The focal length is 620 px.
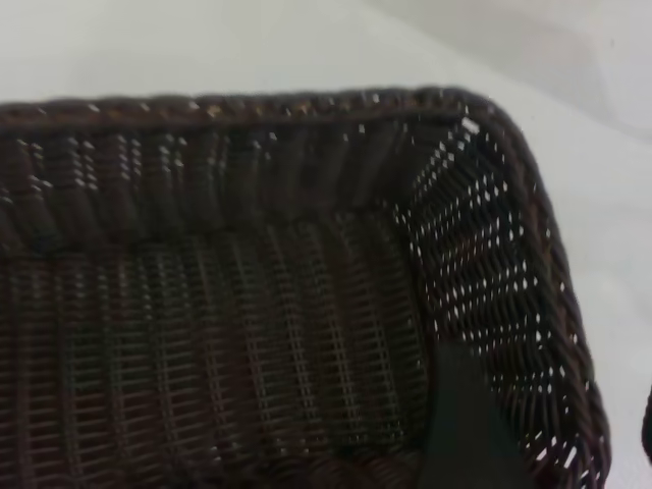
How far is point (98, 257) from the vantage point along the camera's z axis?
340 millimetres

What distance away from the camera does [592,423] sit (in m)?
0.273

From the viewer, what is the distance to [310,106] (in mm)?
282

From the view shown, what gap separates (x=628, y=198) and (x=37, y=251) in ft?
1.260

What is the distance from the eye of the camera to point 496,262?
0.313 m

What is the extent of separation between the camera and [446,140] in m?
0.315

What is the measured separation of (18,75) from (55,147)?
146 millimetres

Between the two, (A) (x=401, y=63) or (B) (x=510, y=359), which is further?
(A) (x=401, y=63)

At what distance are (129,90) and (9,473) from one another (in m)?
0.230

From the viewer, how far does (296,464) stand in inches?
12.72

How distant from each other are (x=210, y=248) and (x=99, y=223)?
59 millimetres

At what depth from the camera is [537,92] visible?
1.527 ft

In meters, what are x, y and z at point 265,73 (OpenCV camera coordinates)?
(-0.046, -0.120, 0.421)

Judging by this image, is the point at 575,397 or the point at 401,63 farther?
the point at 401,63

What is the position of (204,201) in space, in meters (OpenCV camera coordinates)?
(-0.068, -0.027, 0.330)

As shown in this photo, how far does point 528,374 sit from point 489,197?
8.8 centimetres

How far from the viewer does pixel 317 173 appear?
0.332 meters

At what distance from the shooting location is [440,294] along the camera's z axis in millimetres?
360

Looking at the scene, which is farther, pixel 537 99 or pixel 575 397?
pixel 537 99

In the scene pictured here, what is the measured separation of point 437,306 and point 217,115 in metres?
0.170

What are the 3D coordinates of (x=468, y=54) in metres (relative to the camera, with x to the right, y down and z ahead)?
(0.100, -0.146, 0.464)
